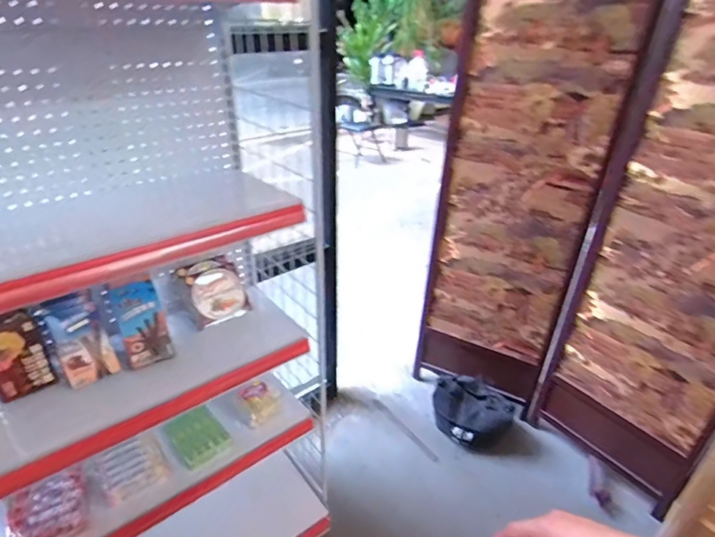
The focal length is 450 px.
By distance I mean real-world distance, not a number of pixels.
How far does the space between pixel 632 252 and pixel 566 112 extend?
17.19 inches

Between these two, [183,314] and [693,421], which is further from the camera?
[693,421]

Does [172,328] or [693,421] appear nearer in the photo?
[172,328]

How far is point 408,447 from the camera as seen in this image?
1628mm

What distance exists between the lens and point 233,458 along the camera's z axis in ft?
3.439

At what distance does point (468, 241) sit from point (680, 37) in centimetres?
76.8

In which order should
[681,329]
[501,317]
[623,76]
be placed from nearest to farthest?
[623,76] → [681,329] → [501,317]

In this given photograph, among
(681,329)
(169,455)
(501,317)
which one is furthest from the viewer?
(501,317)

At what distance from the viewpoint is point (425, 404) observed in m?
1.815

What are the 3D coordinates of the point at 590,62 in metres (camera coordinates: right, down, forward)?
(0.601, -0.531, 1.156)

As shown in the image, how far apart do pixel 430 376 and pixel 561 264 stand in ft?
2.390

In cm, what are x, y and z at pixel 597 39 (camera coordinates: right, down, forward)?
(59.9, -57.1, 111.6)

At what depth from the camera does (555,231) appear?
4.597ft

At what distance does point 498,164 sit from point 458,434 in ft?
3.108

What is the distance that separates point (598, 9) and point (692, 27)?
0.205 metres

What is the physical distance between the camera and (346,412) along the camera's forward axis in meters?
1.735

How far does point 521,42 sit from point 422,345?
3.679 ft

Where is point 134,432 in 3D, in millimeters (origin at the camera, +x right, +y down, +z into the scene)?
(-437, 321, 879)

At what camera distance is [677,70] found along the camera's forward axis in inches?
41.75

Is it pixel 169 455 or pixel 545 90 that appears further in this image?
pixel 545 90

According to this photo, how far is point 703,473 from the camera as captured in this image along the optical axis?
1.275 m

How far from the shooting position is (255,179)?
1040 millimetres

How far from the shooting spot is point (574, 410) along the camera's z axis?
61.83 inches
